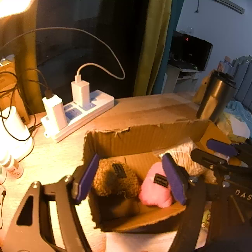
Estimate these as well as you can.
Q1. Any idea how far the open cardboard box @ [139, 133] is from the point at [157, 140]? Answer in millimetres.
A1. About 45 mm

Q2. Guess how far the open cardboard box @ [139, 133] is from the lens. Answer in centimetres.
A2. About 18.5 cm

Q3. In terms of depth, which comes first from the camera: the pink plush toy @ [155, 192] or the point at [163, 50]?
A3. The pink plush toy @ [155, 192]

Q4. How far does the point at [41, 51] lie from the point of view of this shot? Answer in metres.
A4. About 0.292 m

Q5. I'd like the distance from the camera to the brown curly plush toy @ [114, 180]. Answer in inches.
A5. About 5.3 in

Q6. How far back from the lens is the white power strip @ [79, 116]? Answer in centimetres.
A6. About 24.5 cm

